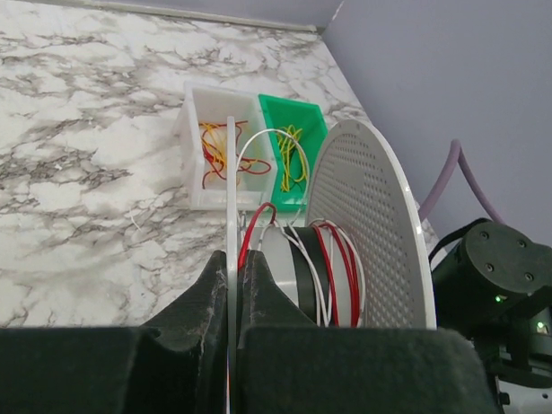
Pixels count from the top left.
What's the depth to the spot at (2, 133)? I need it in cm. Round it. The camera is 47 centimetres from the spot at (2, 133).
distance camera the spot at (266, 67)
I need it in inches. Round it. Approximately 31 inches.
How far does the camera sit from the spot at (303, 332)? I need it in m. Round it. Close to 0.03 metres.
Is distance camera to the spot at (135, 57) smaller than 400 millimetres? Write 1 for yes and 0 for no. 0
